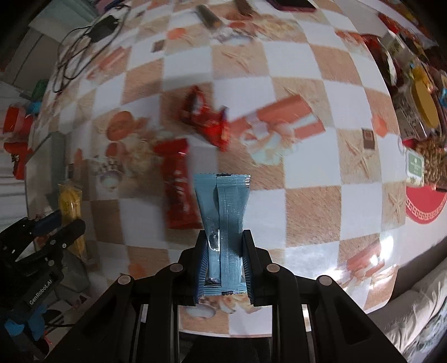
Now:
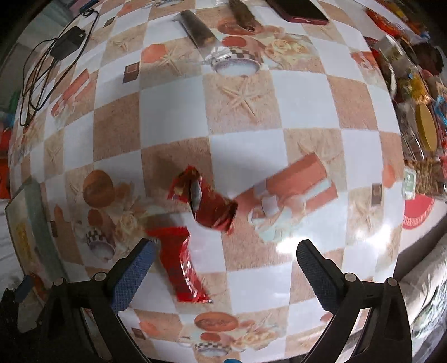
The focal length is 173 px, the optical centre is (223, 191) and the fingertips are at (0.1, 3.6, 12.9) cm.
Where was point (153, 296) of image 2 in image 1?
[147, 229]
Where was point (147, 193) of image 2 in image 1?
[160, 122]
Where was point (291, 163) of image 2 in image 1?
[278, 99]
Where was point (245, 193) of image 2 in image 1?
[238, 120]
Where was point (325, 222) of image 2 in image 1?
[315, 152]
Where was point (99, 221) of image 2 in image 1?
[114, 152]
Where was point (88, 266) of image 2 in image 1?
[93, 200]
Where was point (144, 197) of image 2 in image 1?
[157, 126]
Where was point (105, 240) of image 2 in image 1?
[116, 168]
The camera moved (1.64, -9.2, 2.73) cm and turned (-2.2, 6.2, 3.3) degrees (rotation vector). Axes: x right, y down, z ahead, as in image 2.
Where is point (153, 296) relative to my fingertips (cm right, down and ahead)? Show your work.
Match in image 1: (147, 229)
Lens distortion: too large to triangulate
Depth by eye ~ 16.1 cm
Right of the camera ~ -8.1 cm
Down from the camera ~ 12.3 cm
Offset = (right, down, depth) - fingertips = (-8.1, 12.3, 16.1) - (0.1, 3.6, 12.9) = (-8.2, 8.7, 3.2) cm
If I closed now, would that point be between the fingertips? no
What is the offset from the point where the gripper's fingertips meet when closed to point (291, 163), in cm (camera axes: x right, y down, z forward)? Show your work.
Match in image 1: (278, 99)
Lens distortion: too large to triangulate
Depth by eye ~ 13.9 cm
Right of the camera ~ 5.8 cm
Down from the camera ~ -2.4 cm
Offset = (right, down, depth) - fingertips = (5.8, -2.4, 13.9) - (0.1, 3.6, 12.9) = (5.7, -6.0, 1.0) cm
If I closed now, would that point be between the fingertips? no
